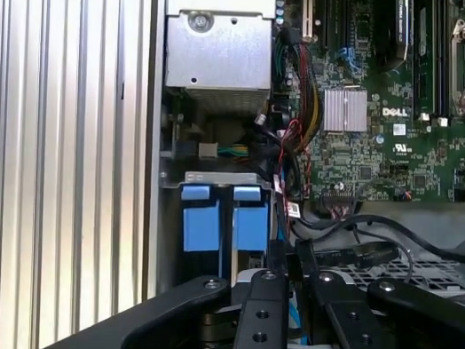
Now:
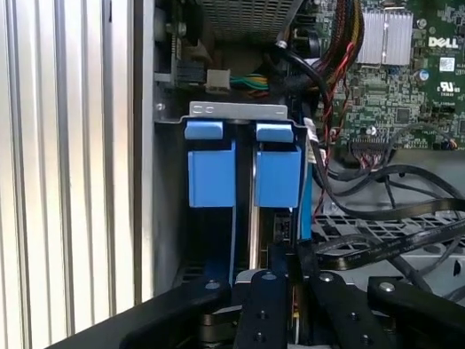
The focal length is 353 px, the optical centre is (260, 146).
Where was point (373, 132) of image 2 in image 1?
[341, 187]
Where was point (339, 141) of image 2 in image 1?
[312, 196]
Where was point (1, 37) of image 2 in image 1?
[32, 114]
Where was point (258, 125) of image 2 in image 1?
[235, 188]
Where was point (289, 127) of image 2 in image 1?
[258, 189]
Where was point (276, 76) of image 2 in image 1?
[257, 144]
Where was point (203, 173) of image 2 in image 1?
[194, 225]
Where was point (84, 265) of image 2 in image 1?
[91, 310]
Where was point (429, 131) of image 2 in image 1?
[389, 185]
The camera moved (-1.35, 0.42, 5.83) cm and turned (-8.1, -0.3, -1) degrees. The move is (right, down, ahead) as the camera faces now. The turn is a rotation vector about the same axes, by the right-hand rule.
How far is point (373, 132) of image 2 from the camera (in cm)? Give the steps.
Match in image 1: (341, 187)
Lens distortion: small
With the camera's turn undone = (341, 187) rotated by (8.1, 0.3, 1) degrees = (342, 138)
Shift in x = 342 - 373 = -31 px
Pixels from centre = 342 - 260 = 82 px
Depth = (focal length * move right - pixels from centre * move ahead) / shift = (353 * (-1.35) - 82 * 5.83) / (-31) = (-476.55 - 478.06) / (-31) = -954.61 / (-31) = 30.8 cm
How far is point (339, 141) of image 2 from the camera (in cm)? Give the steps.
Match in image 1: (312, 196)
Lens distortion: small
With the camera's turn undone = (312, 196) rotated by (8.1, 0.3, 1) degrees = (313, 147)
Shift in x = 313 - 339 = -26 px
Pixels from centre = 313 - 260 = 53 px
Depth = (focal length * move right - pixels from centre * move ahead) / shift = (353 * (-1.35) - 53 * 5.83) / (-26) = (-476.55 - 308.99) / (-26) = -785.54 / (-26) = 30.2 cm
